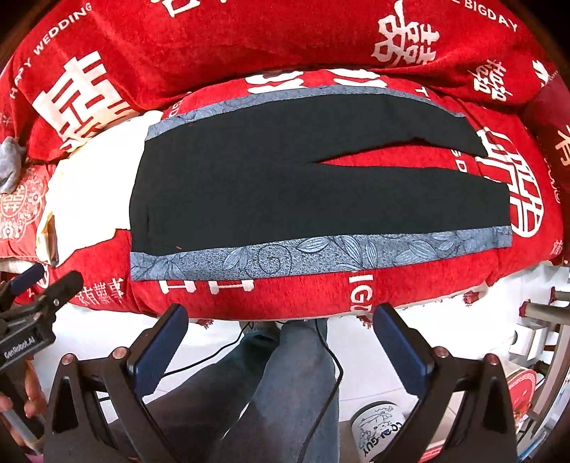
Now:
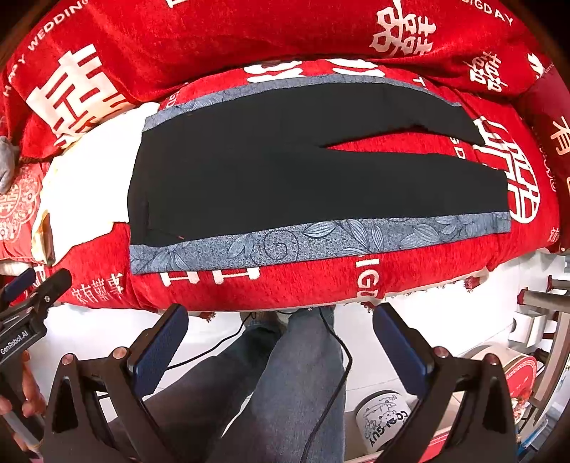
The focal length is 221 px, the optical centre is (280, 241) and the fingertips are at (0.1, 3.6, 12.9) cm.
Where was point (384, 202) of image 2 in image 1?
[380, 218]
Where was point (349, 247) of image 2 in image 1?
[342, 263]
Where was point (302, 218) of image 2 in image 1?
[296, 233]
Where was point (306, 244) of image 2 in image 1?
[299, 259]
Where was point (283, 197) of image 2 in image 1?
[277, 212]
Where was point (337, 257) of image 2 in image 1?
[330, 272]
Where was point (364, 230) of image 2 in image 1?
[357, 247]
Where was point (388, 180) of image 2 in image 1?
[384, 195]
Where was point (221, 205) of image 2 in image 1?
[218, 217]
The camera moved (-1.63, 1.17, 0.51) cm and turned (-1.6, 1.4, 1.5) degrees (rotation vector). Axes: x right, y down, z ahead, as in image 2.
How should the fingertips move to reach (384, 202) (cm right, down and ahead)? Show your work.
Same point in image 1: (380, 218)
Lens distortion: too large to triangulate
Depth: about 29.1 cm
Right of the camera: about 15.0 cm
Down from the camera: about -5.6 cm
Offset = (right, down, depth) - fingertips = (15.0, -5.6, 29.1) - (0.1, 3.6, 12.9) = (14.9, -9.2, 16.2) cm
Between the fingers? no
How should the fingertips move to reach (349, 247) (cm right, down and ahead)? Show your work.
Same point in image 1: (342, 263)
Lens distortion: too large to triangulate
Depth: about 29.9 cm
Right of the camera: about 9.6 cm
Down from the camera: about 0.8 cm
Offset = (right, down, depth) - fingertips = (9.6, 0.8, 29.9) - (0.1, 3.6, 12.9) = (9.5, -2.8, 17.0) cm
Between the fingers? no
